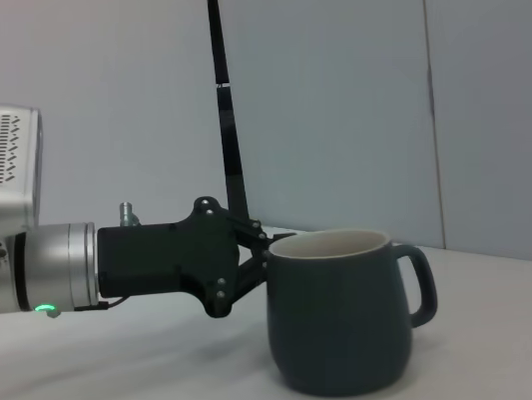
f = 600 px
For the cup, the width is 123 mm.
